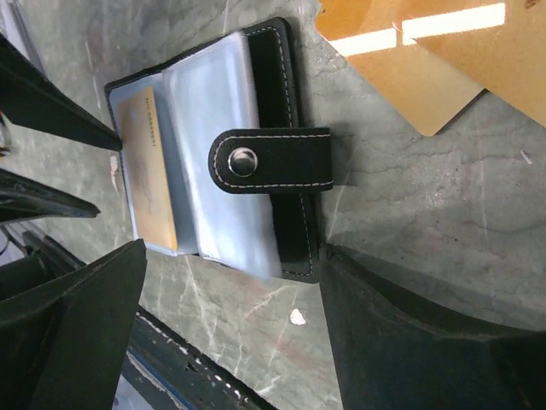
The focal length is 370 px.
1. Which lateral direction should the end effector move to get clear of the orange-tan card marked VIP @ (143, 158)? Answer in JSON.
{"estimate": "right"}
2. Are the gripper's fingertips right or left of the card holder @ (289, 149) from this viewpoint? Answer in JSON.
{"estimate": "left"}
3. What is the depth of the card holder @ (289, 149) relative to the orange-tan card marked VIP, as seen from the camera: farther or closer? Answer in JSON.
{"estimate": "closer"}
